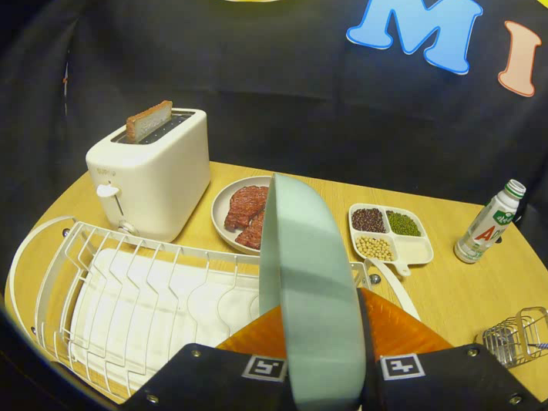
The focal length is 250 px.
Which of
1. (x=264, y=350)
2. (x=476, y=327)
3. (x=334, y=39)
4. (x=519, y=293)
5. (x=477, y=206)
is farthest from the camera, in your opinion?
(x=477, y=206)

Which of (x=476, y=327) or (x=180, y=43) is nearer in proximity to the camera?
(x=476, y=327)

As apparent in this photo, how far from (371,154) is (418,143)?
0.473 ft

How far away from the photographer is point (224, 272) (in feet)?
1.09

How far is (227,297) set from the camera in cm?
30.4

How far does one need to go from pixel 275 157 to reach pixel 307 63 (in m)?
0.30

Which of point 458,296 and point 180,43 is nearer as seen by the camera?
point 458,296

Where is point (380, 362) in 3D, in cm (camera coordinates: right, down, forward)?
(3.0, 6.1, 6.3)

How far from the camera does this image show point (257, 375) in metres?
0.06

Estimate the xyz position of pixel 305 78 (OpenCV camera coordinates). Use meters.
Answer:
(0.059, -0.351, 0.536)

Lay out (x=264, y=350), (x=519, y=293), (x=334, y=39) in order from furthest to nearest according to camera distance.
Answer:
(x=334, y=39) > (x=519, y=293) > (x=264, y=350)

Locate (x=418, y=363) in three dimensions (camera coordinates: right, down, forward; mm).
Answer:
(41, 60, 56)

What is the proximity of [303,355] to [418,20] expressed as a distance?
739 millimetres

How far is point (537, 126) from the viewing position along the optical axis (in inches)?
17.67

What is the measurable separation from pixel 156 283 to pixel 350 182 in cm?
59.2

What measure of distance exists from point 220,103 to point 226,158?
17.7cm

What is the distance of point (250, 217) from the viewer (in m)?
0.42

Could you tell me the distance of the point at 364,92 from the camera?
541mm

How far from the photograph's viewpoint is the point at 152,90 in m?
0.57

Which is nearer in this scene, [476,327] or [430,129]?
[476,327]

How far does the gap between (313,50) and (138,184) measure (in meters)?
0.50

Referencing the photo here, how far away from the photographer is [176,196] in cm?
36.3

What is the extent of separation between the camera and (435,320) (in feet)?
0.91
